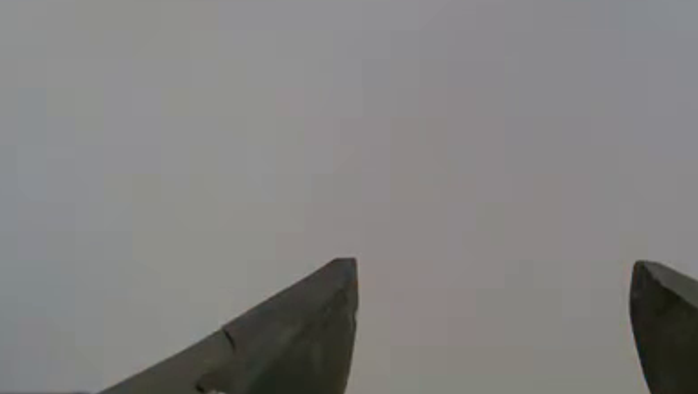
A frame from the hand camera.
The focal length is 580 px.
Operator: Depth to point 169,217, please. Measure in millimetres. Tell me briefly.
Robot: The z-distance from the camera to point 169,217 is 298 millimeters.
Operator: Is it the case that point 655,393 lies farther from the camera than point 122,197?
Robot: no
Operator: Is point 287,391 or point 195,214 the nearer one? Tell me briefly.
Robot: Depth-wise, of point 287,391 and point 195,214, the nearer is point 287,391.
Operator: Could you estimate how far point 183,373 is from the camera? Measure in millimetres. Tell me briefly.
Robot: The camera sees point 183,373 at a depth of 67 millimeters.
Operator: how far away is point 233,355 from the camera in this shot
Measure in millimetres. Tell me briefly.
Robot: Point 233,355 sits 71 millimeters from the camera.
